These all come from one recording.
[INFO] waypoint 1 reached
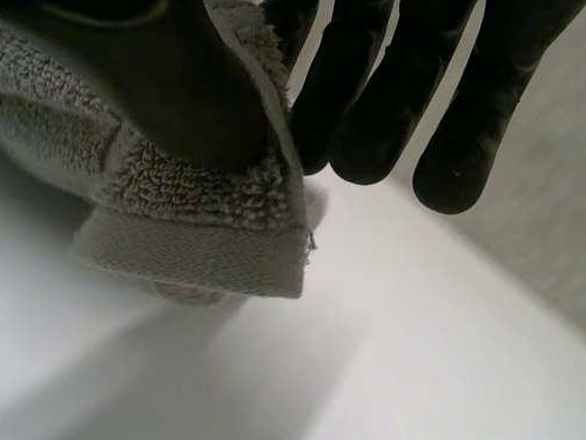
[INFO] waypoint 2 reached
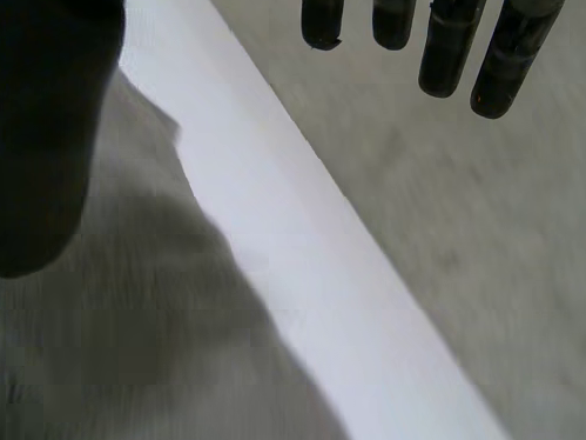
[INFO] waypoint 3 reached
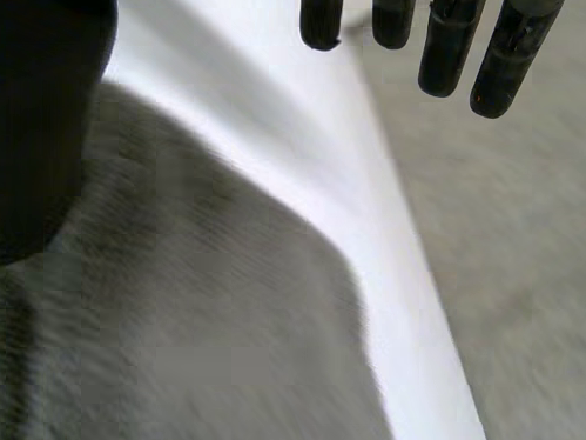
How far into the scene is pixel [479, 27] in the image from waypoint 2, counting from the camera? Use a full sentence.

Pixel [479, 27] in the image from waypoint 2 sits 616 millimeters from the camera.

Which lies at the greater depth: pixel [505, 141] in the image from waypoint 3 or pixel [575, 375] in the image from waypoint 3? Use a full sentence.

Depth comparison of pixel [505, 141] in the image from waypoint 3 and pixel [575, 375] in the image from waypoint 3: the farther is pixel [505, 141] in the image from waypoint 3.

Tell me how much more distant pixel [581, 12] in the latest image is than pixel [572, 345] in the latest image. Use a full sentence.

The offset in depth of pixel [581, 12] in the latest image relative to pixel [572, 345] in the latest image is 100 millimeters.

